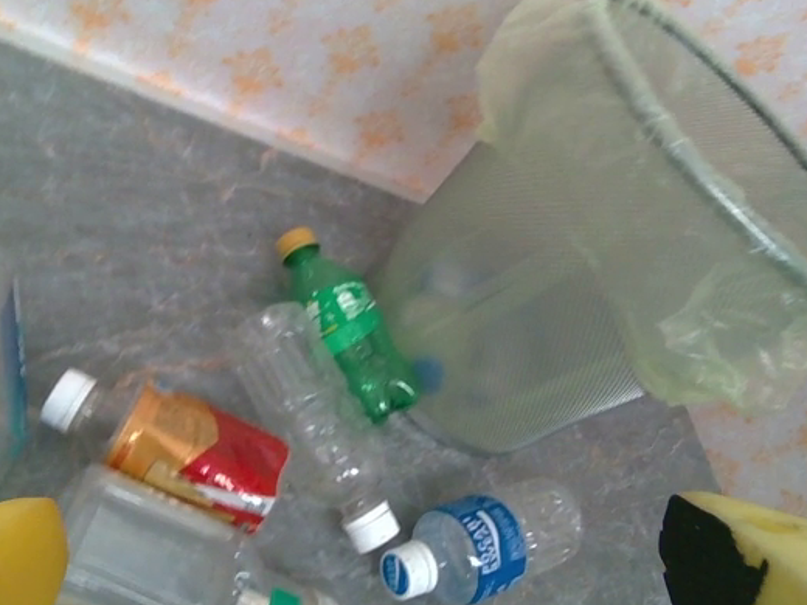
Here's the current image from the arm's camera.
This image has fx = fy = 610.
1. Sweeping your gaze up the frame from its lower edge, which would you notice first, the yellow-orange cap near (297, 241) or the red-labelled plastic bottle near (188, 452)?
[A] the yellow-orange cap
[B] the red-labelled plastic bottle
[B] the red-labelled plastic bottle
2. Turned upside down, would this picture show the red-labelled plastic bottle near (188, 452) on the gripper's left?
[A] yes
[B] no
[B] no
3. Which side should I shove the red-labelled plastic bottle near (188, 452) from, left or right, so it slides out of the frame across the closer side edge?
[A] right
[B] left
[A] right
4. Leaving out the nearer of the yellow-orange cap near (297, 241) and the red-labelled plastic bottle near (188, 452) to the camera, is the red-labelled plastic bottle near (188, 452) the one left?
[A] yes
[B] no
[B] no
